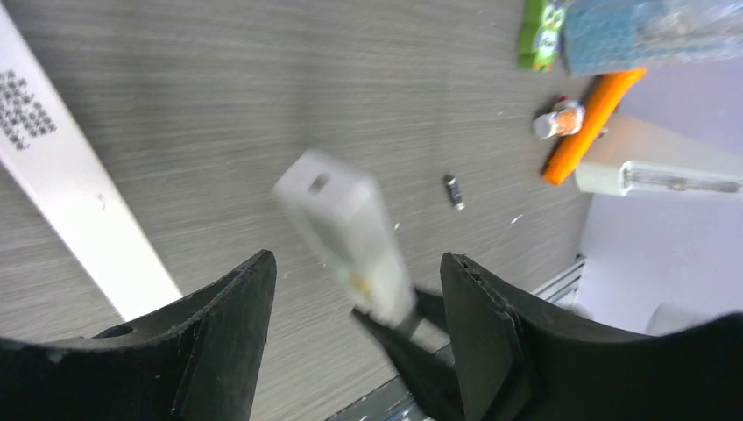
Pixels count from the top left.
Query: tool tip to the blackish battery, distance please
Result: roughly 24.2 cm
